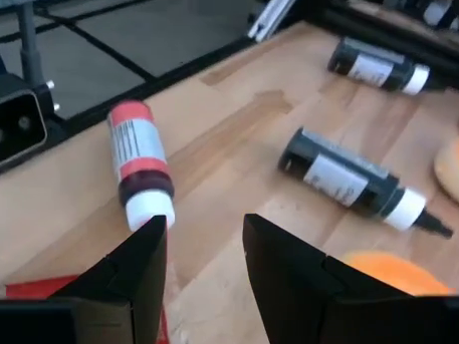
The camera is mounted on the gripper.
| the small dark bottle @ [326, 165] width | 3.4 centimeters |
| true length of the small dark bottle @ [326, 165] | 12.0 centimeters |
